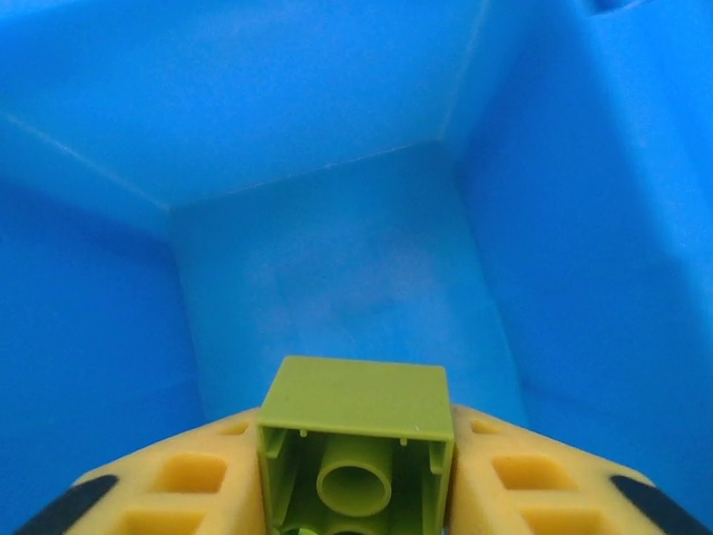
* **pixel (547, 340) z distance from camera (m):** 0.14
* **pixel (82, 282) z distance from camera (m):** 0.12
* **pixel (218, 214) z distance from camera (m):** 0.19
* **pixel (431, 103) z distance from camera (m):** 0.16
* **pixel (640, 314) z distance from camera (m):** 0.09
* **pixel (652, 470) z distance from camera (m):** 0.10
